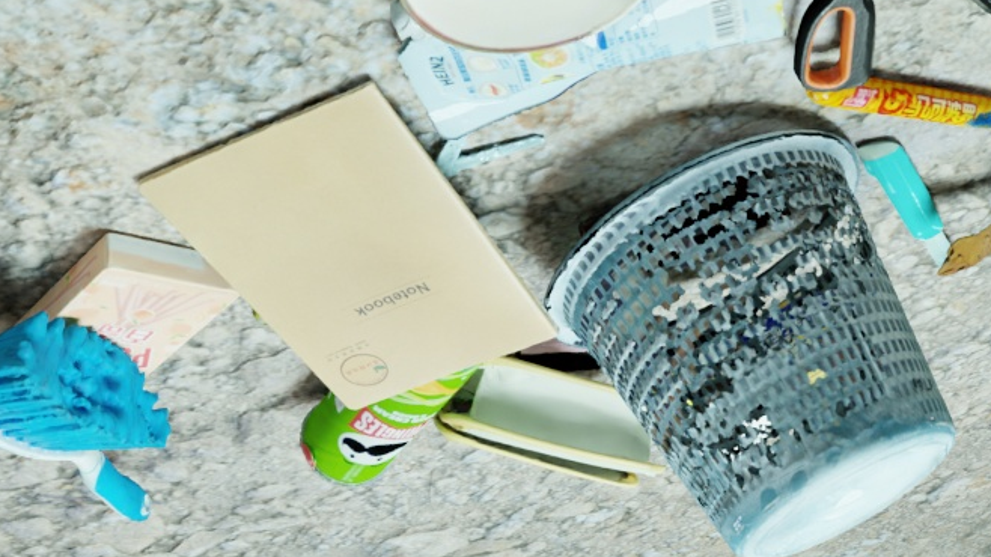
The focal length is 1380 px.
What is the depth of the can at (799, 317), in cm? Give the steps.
Endpoints: (728, 321), (888, 321)
Actual size: about 12.4 cm
Size in pixels = 888 - 728 = 160 px
Distance = focal length * actual size / size in pixels = 1380 * 12.4 / 160 = 107.0 cm
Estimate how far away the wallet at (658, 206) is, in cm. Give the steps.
Endpoints: (561, 270), (776, 155)
Actual size: about 15.9 cm
Size in pixels = sqrt((776 - 561)^2 + (270 - 155)^2) = 244 px
Distance = focal length * actual size / size in pixels = 1380 * 15.9 / 244 = 89.9 cm
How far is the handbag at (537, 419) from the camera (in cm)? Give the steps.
Endpoints: (445, 410), (665, 471)
Actual size: about 17.0 cm
Size in pixels = sqrt((665 - 445)^2 + (471 - 410)^2) = 228 px
Distance = focal length * actual size / size in pixels = 1380 * 17.0 / 228 = 102.9 cm
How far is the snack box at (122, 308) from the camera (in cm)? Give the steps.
Endpoints: (28, 315), (237, 294)
Actual size: about 12.6 cm
Size in pixels = sqrt((237 - 28)^2 + (315 - 294)^2) = 210 px
Distance = focal length * actual size / size in pixels = 1380 * 12.6 / 210 = 82.8 cm
